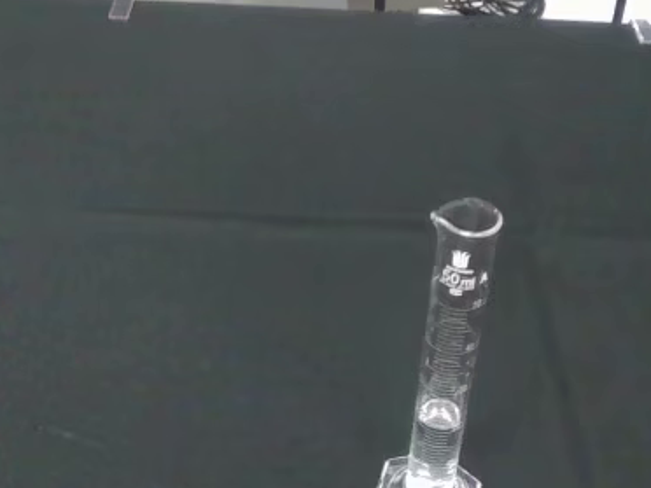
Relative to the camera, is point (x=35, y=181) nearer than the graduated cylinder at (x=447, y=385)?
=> no
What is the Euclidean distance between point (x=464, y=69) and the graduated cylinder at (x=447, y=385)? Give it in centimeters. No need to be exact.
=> That's roughly 51 centimeters.
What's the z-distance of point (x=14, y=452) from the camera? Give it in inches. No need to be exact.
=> That's 24 inches.
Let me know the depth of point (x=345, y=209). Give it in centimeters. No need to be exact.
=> The camera is 79 centimeters from point (x=345, y=209).
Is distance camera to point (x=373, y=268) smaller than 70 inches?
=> yes
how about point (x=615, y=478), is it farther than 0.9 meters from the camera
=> no
